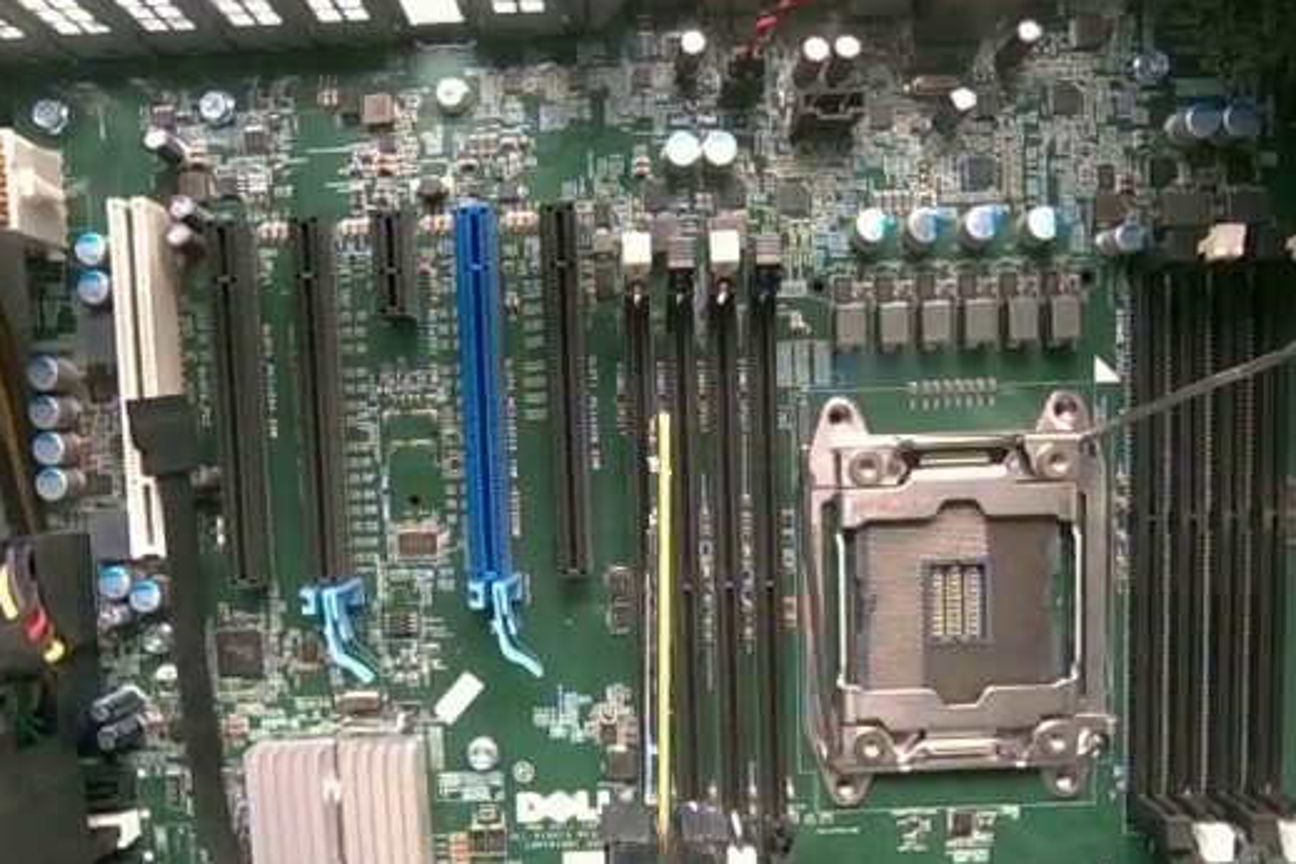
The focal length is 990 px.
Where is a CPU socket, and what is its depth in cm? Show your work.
Position in the image: (957, 550)
Endpoints: (953, 433), (960, 767)
Span in the image = √((960 - 953)² + (767 - 433)²) = 334 px
True span ≈ 8.4 cm
Distance = focal length × true span / span in the image = 990 × 8.4 / 334 = 24.9 cm
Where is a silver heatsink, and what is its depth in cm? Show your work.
Position in the image: (343, 840)
Endpoints: (251, 830), (428, 817)
Span in the image = √((428 - 251)² + (830 - 817)²) = 177 px
True span ≈ 4.4 cm
Distance = focal length × true span / span in the image = 990 × 4.4 / 177 = 24.6 cm
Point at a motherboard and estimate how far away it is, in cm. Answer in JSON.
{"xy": [652, 383], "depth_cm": 24.3}
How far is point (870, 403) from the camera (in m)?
0.244
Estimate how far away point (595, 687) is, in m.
0.251
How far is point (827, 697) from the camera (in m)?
0.247
